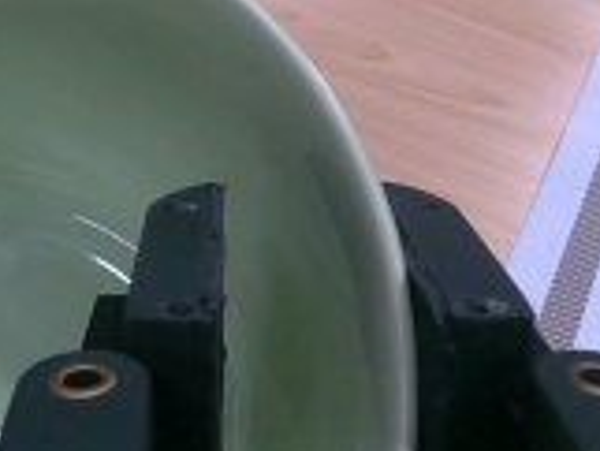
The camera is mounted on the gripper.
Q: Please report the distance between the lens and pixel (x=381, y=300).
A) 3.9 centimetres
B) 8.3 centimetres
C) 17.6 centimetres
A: B
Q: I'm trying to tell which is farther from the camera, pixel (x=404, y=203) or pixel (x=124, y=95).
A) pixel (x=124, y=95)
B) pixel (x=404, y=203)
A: A
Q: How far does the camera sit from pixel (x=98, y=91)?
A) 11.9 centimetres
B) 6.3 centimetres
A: A
